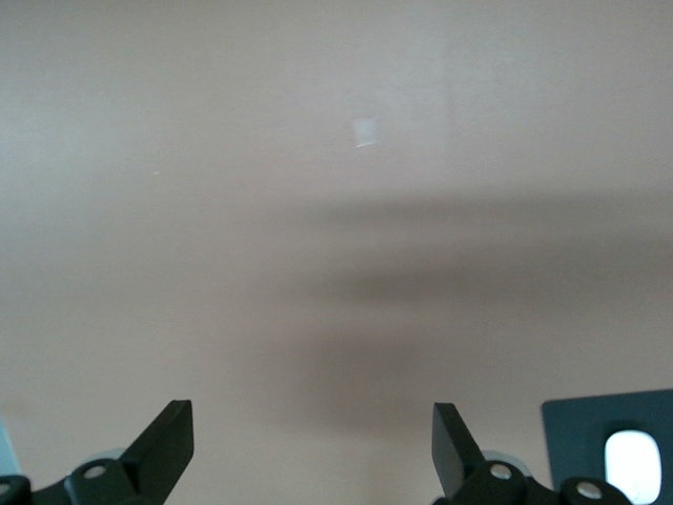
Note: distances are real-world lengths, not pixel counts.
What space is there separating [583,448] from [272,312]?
448 mm

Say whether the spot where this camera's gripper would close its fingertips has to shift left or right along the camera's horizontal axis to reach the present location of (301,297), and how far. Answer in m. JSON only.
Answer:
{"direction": "left", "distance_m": 0.041}

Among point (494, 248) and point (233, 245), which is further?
point (233, 245)

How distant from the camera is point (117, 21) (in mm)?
484

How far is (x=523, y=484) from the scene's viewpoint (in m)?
0.100

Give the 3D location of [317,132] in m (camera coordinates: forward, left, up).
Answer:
(0.480, 0.027, 0.147)

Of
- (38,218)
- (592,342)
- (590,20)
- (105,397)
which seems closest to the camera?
(590,20)

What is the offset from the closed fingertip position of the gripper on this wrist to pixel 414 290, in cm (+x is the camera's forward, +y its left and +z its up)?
(34.8, -10.5, 2.0)

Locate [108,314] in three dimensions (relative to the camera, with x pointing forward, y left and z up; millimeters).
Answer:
(610, 348, -86)

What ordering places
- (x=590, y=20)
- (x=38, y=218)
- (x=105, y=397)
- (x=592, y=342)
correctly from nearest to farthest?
(x=590, y=20), (x=592, y=342), (x=38, y=218), (x=105, y=397)

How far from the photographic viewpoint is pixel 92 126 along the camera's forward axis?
0.529m

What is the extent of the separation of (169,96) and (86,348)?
0.415 metres

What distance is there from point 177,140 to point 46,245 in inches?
10.77

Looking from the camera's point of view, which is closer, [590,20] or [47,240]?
[590,20]

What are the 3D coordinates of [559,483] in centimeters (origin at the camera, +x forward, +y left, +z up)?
(55.0, -30.0, -30.8)

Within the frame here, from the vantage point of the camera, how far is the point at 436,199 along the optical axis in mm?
477

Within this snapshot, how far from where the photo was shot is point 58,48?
0.507 meters

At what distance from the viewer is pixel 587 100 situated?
420 mm

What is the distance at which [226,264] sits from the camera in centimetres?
55.1

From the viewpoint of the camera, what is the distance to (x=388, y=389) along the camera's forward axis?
56.0 cm

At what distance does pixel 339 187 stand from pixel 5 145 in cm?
47.2

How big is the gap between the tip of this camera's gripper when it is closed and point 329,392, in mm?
434

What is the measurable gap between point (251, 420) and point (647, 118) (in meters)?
0.629

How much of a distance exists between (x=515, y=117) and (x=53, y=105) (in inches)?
22.67

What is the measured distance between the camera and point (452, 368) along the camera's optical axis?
1.750 feet

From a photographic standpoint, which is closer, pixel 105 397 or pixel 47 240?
pixel 47 240

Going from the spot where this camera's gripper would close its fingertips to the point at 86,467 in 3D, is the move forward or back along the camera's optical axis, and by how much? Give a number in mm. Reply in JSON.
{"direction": "back", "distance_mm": 58}
